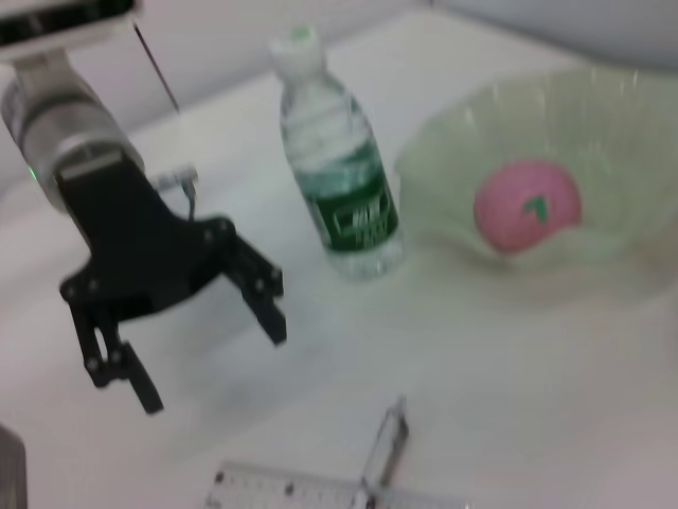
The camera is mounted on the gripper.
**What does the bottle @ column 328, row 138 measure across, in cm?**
6 cm

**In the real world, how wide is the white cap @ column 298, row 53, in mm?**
30 mm

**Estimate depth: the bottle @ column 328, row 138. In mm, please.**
399 mm

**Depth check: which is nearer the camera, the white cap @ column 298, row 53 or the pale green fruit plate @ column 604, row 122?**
the white cap

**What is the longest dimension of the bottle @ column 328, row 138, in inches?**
7 in

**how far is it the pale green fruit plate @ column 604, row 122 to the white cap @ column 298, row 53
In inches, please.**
10 in

